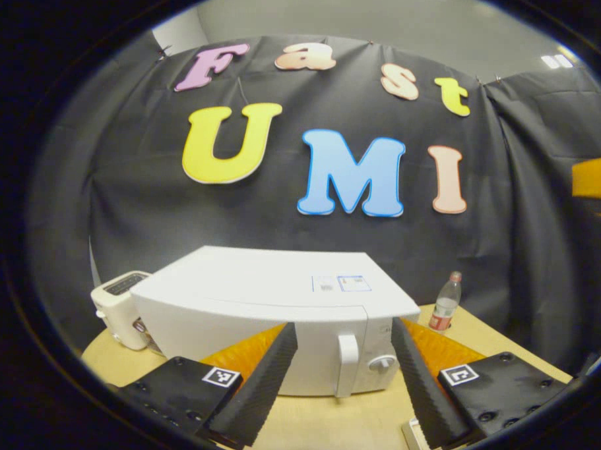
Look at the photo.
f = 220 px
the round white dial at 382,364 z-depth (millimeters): 237
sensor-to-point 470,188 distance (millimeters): 650
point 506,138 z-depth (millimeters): 554
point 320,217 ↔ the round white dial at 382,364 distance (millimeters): 496
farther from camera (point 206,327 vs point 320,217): point 320,217
